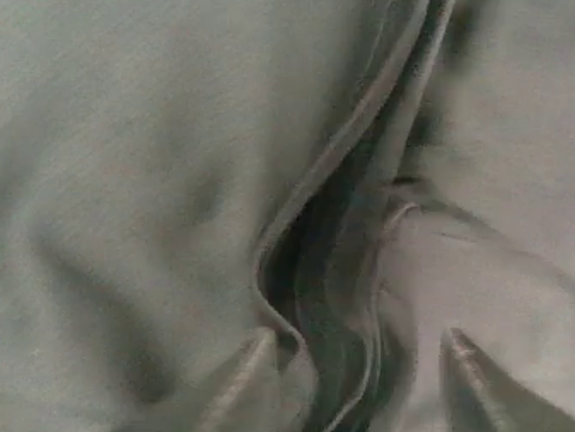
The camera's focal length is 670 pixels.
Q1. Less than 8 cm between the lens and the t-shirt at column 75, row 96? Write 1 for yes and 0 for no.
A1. 0

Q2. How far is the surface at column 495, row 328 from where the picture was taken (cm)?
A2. Around 19.8 cm.

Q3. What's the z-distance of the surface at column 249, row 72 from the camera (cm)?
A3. Around 17.0 cm.

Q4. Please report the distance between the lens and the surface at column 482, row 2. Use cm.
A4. Around 17.0 cm.

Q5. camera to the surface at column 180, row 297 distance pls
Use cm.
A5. Around 18.5 cm.

